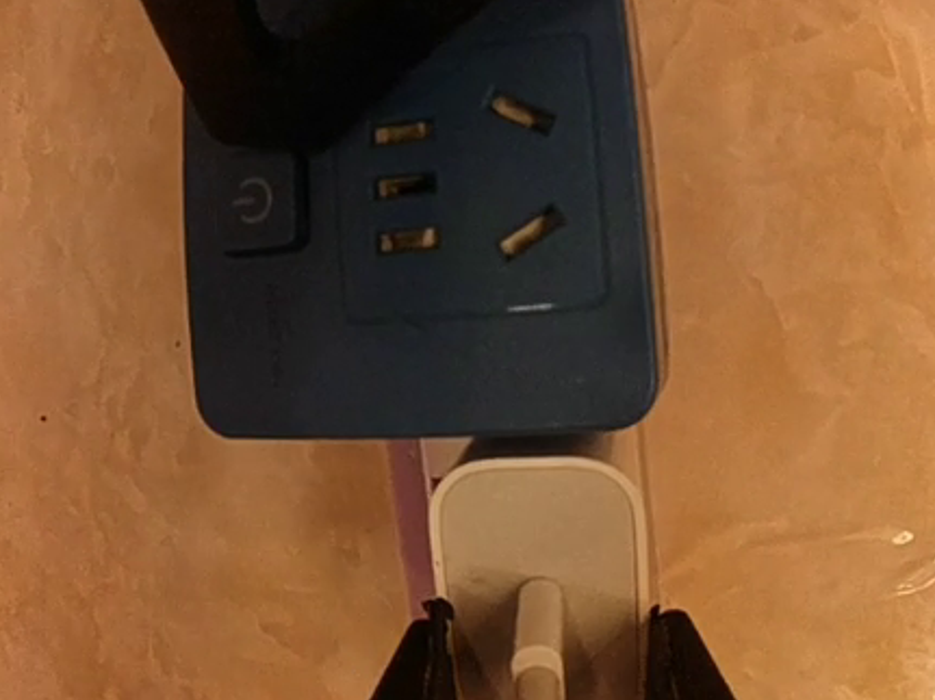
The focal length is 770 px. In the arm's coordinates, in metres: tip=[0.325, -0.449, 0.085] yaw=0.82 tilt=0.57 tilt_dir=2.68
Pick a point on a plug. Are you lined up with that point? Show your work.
Plug: pixel (439, 276)
Where the gripper would land: (604, 516)
Gap right in the picture ≈ -0.009 m
Gap up in the picture ≈ 0.049 m
Picture right, in the arm's axes = (cos(yaw), sin(yaw)) = (cos(0.82), sin(0.82)) = (0.682, 0.731)
Picture up, in the arm's axes = (-sin(yaw), cos(yaw)) = (-0.731, 0.682)
Move = gap right × picture right + gap up × picture up = -0.009 × (0.682, 0.731) + 0.049 × (-0.731, 0.682) = (-0.042, 0.027) m
Target = tip + move = (0.325, -0.449) + (-0.042, 0.027) = (0.283, -0.422) m
Distance to move = √((-0.042)² + 0.027²) = 0.050 m
Lined up (within 0.02 m)? 0.050 ≥ 0.02, so no
